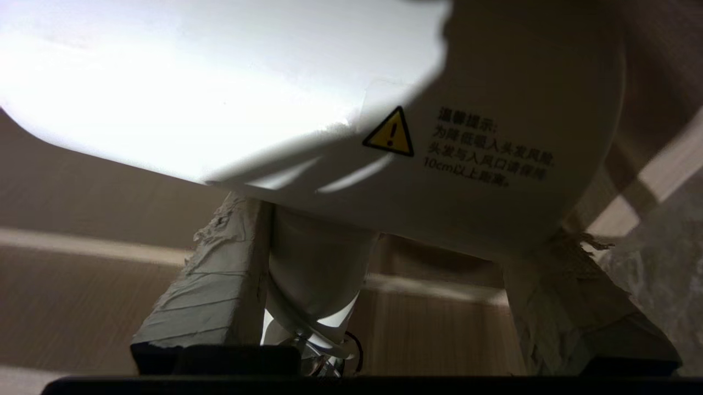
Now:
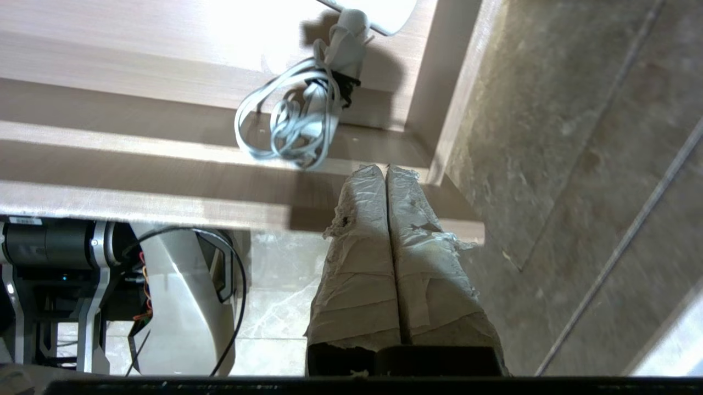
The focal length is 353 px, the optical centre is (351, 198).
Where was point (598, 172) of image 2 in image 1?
out of view
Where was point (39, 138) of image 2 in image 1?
out of view
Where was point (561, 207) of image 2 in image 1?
out of view
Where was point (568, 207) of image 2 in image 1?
out of view
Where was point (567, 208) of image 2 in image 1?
out of view
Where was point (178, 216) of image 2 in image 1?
out of view
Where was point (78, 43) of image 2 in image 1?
out of view
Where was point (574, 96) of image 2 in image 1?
out of view
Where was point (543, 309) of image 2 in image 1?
out of view
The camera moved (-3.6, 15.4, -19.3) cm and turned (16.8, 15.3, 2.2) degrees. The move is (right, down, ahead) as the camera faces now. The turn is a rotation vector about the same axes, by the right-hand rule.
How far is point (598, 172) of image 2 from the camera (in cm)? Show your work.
Match in image 1: out of view, so can't triangulate
Depth by eye ≈ 32.0 cm
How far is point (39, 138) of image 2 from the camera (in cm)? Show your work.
Match in image 1: out of view, so can't triangulate
Depth by eye ≈ 32.5 cm
